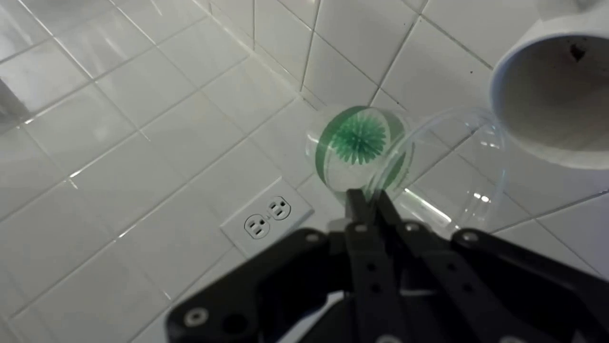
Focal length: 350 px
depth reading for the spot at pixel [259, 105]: 22.3 inches
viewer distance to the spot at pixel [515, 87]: 8.4 inches
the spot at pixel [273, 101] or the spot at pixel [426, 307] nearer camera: the spot at pixel [426, 307]
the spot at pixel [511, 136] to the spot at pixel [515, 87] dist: 1.2 inches
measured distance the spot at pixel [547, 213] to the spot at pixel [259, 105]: 16.3 inches
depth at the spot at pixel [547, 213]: 14.6 inches
